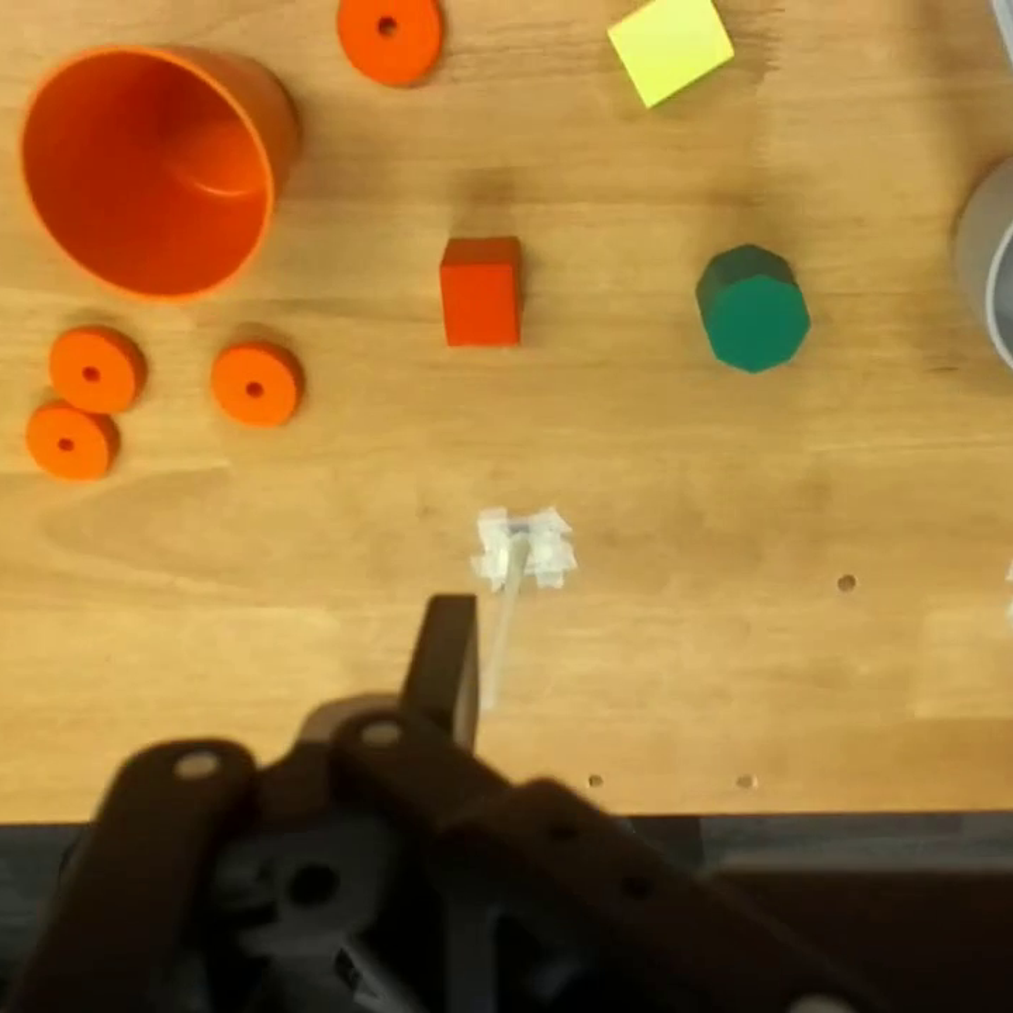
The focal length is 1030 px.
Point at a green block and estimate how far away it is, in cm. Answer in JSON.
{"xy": [757, 311], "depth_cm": 38.1}
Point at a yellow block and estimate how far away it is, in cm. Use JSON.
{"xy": [670, 49], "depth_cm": 34.7}
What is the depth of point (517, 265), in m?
0.40
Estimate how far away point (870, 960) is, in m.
0.08
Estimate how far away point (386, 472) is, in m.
0.46
